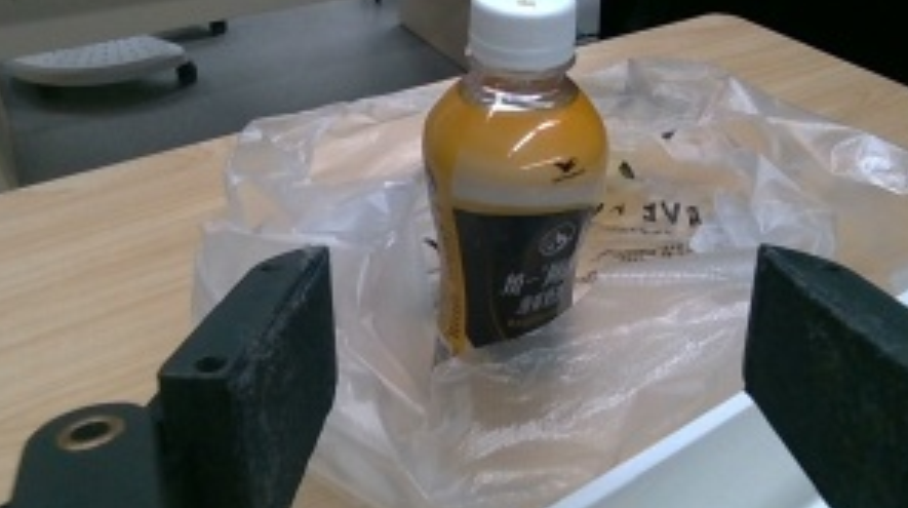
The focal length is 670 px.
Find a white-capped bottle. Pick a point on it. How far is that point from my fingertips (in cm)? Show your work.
Where the fingertips would meet: at (528, 297), depth ≈ 11.4 cm
White-capped bottle: at (515, 177), depth ≈ 19.2 cm
Ahead = object depth − fingertip depth = 19.2 − 11.4 = 7.8 cm
Right of the fingertips ≈ 0.3 cm
Down from the fingertips ≈ -2.9 cm
Distance = √(ahead² + right² + down²) = √(7.8² + 0.3² + (-2.9)²) = 8.3 cm
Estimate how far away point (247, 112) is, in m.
1.680
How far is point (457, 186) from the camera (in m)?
0.199
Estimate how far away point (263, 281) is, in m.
0.089
